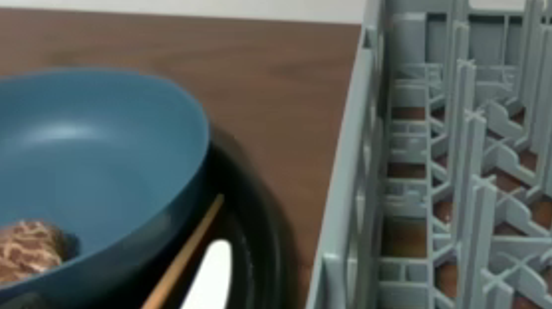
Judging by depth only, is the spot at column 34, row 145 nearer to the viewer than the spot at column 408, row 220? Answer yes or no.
no
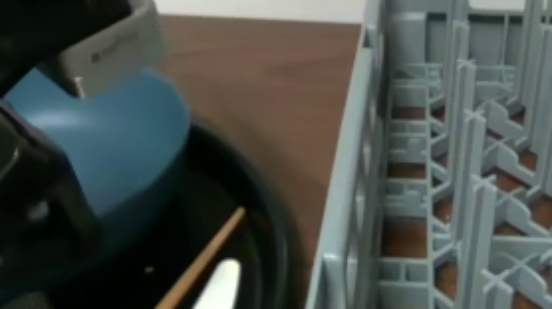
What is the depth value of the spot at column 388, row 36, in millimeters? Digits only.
454
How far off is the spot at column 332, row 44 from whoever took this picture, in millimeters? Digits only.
581
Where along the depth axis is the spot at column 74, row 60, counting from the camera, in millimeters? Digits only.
237
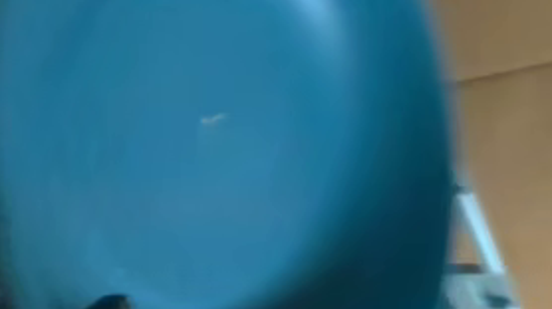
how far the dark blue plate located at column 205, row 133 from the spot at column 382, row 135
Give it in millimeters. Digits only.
73
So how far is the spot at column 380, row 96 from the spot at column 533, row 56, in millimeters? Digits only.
223
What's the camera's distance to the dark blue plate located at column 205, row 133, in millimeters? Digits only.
238
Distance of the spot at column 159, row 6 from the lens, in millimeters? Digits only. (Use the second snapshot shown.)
660
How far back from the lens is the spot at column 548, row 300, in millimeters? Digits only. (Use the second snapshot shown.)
291
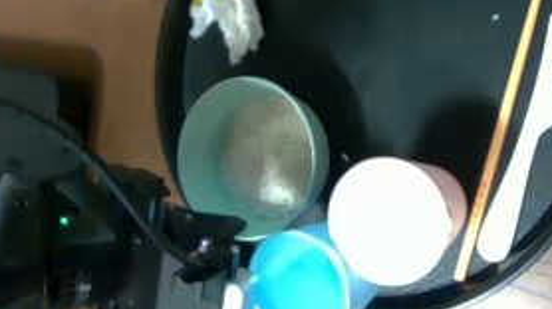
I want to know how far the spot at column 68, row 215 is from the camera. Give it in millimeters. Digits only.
376
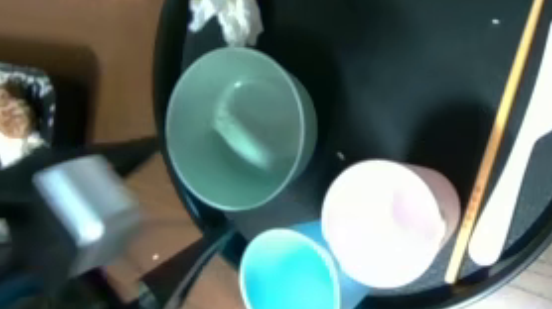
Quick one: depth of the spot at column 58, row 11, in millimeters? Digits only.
638
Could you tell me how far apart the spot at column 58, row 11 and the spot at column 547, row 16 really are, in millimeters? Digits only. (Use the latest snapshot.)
449
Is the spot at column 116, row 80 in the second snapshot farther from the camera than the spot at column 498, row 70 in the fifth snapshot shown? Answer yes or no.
no
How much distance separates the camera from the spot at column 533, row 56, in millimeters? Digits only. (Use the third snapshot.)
431
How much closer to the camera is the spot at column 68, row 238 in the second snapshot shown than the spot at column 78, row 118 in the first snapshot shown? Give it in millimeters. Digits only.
181
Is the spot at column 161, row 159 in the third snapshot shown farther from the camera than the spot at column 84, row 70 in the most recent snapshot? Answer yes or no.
no
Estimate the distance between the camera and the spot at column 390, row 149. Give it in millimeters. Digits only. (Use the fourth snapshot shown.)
471
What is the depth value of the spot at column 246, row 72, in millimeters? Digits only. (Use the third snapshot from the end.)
246
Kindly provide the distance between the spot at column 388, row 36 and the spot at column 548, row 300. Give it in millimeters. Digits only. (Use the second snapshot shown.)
229
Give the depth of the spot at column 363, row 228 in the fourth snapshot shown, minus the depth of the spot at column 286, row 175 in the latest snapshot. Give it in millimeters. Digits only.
-111
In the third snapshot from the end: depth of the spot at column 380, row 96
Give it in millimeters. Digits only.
262
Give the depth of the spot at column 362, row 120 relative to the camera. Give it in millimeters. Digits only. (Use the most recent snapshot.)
481
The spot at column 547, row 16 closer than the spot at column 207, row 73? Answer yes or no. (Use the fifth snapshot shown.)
yes
